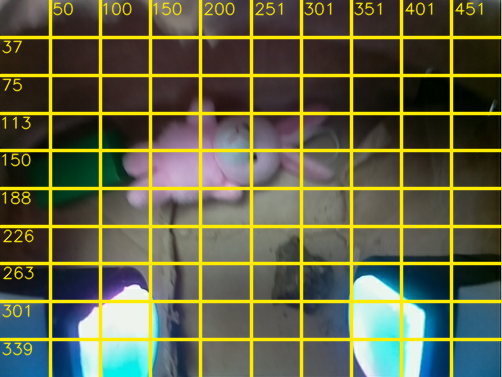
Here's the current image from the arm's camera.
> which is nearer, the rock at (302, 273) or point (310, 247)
The rock at (302, 273).
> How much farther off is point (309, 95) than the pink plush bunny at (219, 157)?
2.0 cm.
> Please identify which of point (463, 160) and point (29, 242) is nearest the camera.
Point (463, 160).
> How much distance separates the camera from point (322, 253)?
15.4 cm.
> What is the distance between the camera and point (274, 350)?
15.5 cm.
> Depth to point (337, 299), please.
15.2 cm.
